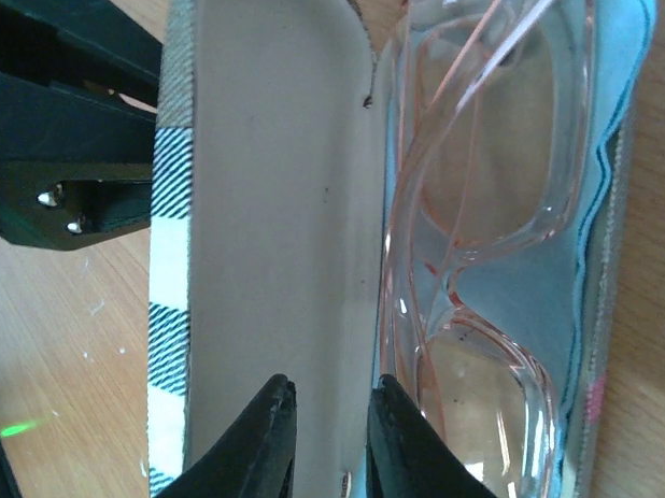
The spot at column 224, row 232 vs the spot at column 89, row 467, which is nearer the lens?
The spot at column 224, row 232.

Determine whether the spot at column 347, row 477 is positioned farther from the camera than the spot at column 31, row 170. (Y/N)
Y.

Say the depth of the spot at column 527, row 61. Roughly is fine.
About 10 centimeters.

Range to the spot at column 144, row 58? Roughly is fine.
About 10 centimeters.

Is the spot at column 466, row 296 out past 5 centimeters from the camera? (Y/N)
Y.

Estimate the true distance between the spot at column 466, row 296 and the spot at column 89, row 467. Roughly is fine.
About 30 centimeters.

